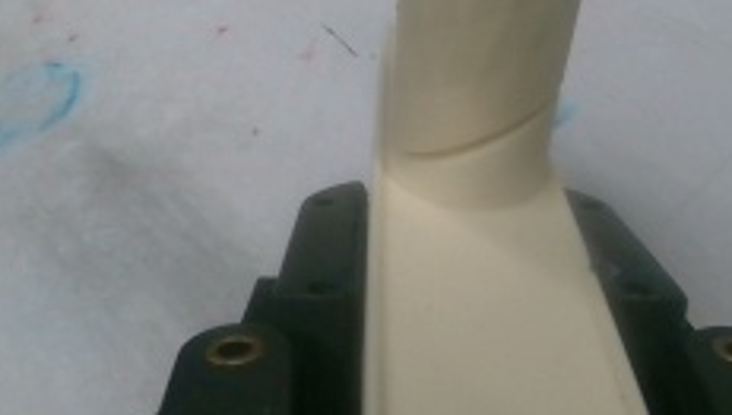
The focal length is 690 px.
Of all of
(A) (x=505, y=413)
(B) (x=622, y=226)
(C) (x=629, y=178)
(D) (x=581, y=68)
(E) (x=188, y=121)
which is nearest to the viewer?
(A) (x=505, y=413)

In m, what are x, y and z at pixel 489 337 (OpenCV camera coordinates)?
(0.014, 0.015, 0.078)

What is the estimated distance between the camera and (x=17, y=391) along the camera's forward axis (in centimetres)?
20.6

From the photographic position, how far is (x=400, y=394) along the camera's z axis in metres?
0.073

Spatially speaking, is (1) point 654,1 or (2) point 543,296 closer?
(2) point 543,296

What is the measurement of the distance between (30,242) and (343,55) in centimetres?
12.6

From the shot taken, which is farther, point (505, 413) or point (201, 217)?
point (201, 217)

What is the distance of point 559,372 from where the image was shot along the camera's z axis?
0.073 meters

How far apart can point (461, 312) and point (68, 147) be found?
8.60 inches

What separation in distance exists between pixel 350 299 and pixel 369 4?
0.196 meters

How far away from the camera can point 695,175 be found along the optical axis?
0.183 metres

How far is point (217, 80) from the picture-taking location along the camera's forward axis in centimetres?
25.8

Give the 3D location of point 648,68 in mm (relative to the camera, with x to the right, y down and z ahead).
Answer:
(87, -43, 208)

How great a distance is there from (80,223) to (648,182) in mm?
182

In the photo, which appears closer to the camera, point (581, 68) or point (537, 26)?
point (537, 26)

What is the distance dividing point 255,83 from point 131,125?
0.160 ft

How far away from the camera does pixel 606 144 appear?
197mm

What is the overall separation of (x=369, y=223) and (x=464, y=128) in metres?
0.018

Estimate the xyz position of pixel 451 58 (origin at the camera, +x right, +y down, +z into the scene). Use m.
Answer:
(0.011, -0.019, 0.088)

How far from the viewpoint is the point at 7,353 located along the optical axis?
21.5 cm

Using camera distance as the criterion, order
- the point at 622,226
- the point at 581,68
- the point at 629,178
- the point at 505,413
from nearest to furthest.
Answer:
the point at 505,413 < the point at 622,226 < the point at 629,178 < the point at 581,68

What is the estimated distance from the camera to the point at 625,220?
0.596 ft

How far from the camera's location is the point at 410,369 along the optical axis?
0.075m
